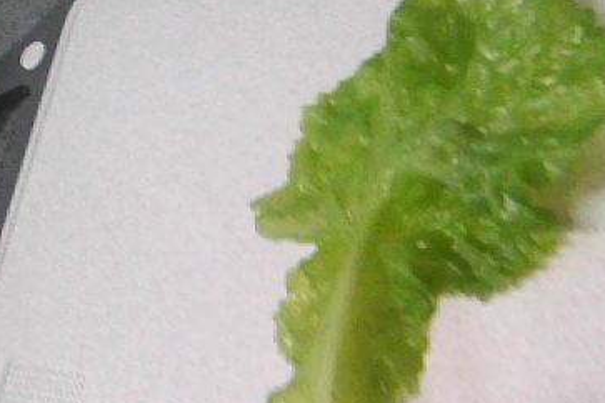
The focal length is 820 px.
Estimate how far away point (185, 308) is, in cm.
31.1
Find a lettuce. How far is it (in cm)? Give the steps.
Position in the image: (429, 162)
Edges: (280, 346), (585, 6)
Size in the image = √((585 − 280)² + (346 − 6)²) = 457 px
True size ≈ 14.2 cm
Distance from the camera = focal length × true size / size in the image = 820 × 14.2 / 457 = 25.5 cm
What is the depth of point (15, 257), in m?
0.370
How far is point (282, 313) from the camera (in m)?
0.272
